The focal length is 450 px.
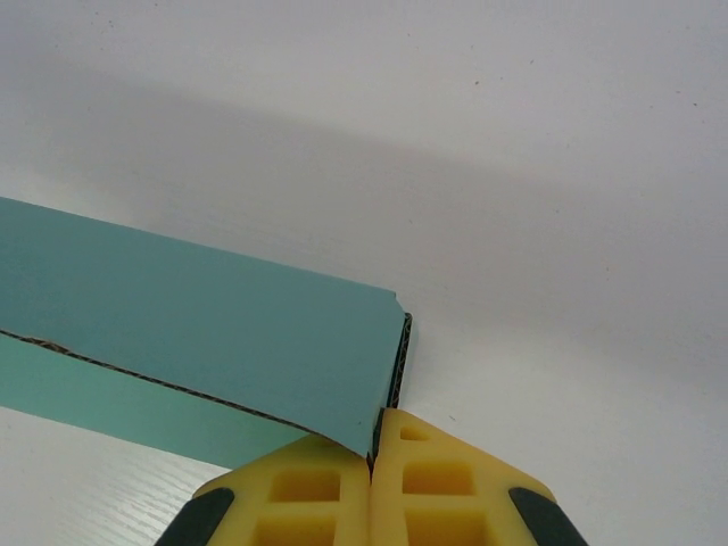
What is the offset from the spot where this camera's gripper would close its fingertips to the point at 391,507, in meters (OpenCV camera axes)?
(0.002, -0.004, -0.035)

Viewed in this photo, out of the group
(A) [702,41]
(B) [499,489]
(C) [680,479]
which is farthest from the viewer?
(A) [702,41]

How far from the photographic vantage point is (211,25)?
9.23 inches

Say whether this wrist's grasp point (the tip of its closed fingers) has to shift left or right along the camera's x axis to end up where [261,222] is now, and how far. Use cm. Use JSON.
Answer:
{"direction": "left", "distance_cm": 5.2}

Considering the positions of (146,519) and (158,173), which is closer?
(146,519)

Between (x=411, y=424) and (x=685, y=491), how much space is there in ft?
0.527

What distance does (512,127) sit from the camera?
0.208 metres

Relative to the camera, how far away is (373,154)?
8.38 inches

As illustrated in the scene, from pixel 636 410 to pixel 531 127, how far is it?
0.132 meters

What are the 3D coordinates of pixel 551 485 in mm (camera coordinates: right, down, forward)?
(76, 88, 182)

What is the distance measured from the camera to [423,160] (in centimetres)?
21.0

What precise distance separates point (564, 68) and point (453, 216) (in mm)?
90

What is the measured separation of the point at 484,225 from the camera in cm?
20.2

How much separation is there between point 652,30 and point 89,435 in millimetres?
326

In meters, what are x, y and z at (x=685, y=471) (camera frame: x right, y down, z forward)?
(0.128, 0.080, 0.177)

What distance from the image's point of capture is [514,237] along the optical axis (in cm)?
19.9

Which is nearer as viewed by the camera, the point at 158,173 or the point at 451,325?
the point at 451,325

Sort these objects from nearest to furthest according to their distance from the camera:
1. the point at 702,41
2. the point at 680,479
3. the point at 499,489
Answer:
the point at 499,489
the point at 680,479
the point at 702,41

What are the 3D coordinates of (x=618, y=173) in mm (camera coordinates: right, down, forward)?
(114, -45, 199)

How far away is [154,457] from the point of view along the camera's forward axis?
0.658ft

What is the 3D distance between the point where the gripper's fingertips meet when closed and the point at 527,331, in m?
0.121

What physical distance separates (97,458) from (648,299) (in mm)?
257

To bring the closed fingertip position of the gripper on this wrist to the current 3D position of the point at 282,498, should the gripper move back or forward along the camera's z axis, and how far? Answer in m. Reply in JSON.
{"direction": "back", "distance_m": 0.023}

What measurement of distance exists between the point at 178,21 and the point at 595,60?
21.5cm

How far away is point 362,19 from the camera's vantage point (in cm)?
22.5

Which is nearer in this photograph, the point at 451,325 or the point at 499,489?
the point at 499,489

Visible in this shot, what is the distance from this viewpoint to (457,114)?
0.212 m
